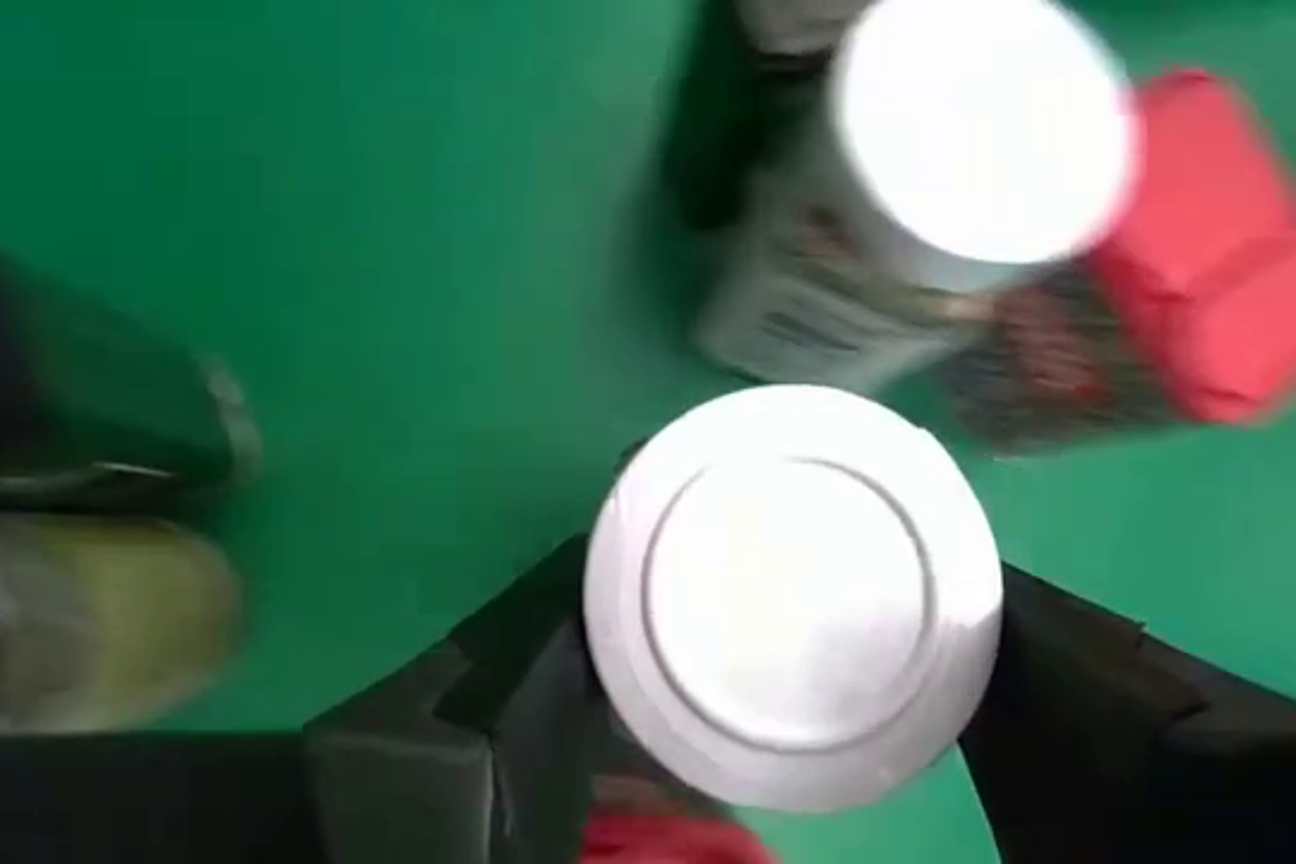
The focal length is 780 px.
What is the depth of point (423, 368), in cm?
19.9
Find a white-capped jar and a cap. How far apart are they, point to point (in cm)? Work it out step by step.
White-capped jar: at (951, 178), depth ≈ 11.3 cm
Cap: at (795, 567), depth ≈ 8.2 cm
Difference across the image ≈ 5.8 cm
Depth difference = 11.3 − 8.2 = 3.1 cm
Total distance = √(difference across the image² + depth difference²) = √(5.8² + 3.1²) = 6.6 cm
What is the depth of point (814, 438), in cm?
8.6
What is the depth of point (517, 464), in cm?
20.0
